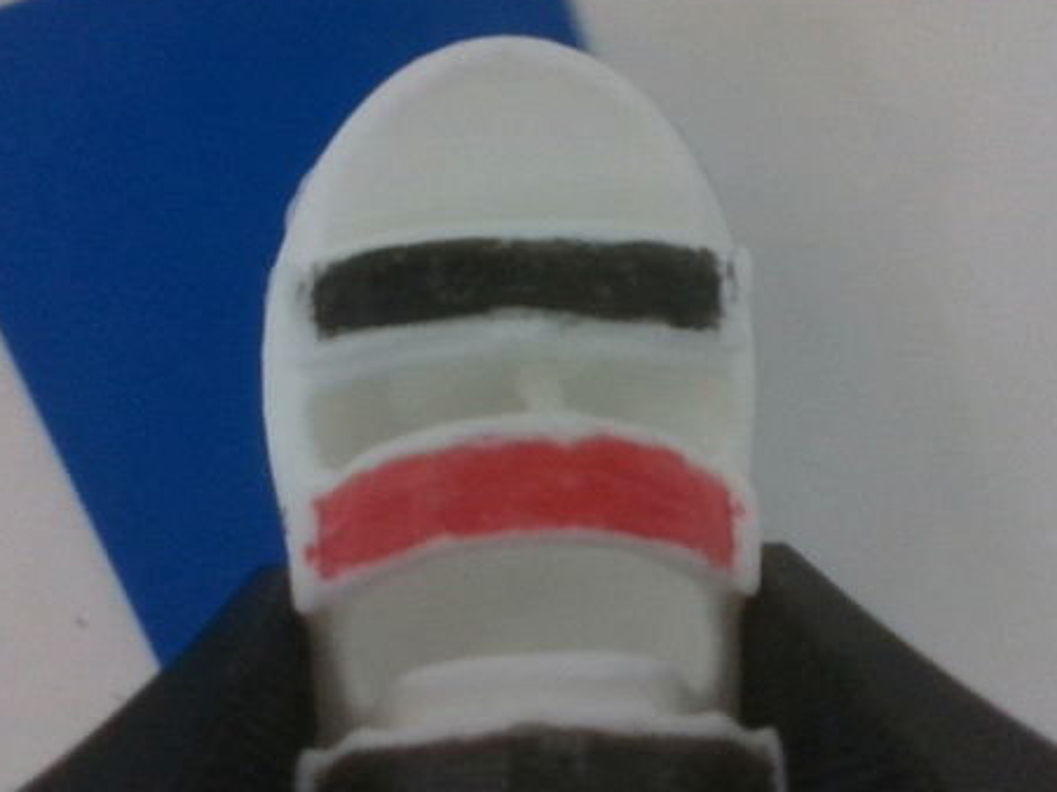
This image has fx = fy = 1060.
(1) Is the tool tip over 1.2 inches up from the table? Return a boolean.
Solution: true
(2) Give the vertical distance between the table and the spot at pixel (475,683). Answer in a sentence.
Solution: The spot at pixel (475,683) is 3.4 inches above the table.
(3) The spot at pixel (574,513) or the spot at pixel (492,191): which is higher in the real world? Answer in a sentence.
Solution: The one that's higher is the spot at pixel (574,513).
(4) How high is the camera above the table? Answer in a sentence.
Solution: The lens's height over the table is 6.8 inches.
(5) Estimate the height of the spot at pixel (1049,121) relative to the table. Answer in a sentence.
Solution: Measured up from the table, the spot at pixel (1049,121) is at 0.0 inches.
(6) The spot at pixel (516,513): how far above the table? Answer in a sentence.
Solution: Relative to the table, the height of the spot at pixel (516,513) is 3.2 inches.
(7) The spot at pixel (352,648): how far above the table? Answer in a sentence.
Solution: Measured up from the table, the spot at pixel (352,648) is at 3.2 inches.
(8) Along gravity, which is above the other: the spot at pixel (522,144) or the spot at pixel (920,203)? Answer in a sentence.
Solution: Of the spot at pixel (522,144) and the spot at pixel (920,203), the spot at pixel (522,144) is higher.
